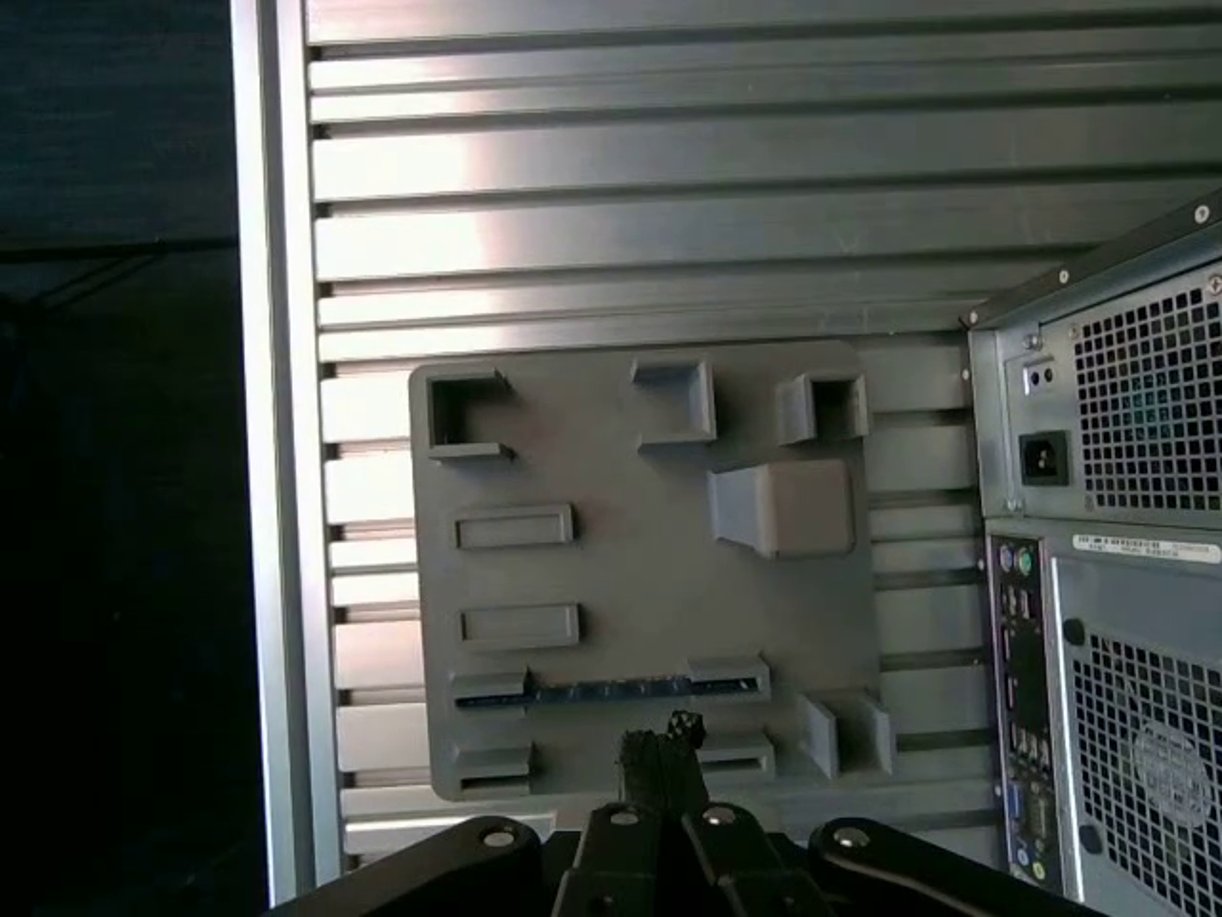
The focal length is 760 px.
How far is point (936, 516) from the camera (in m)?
0.374
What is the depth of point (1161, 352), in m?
0.261
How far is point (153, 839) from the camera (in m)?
1.172
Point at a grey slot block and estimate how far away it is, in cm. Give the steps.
Pixel: (778, 507)
Endpoints: (777, 462), (786, 557)
Size in pixels = √((786 − 777)² + (557 − 462)²) = 95 px
Real size ≈ 2.8 cm
Distance = focal length × real size ÷ size in pixels = 760 × 2.8 ÷ 95 = 22.4 cm
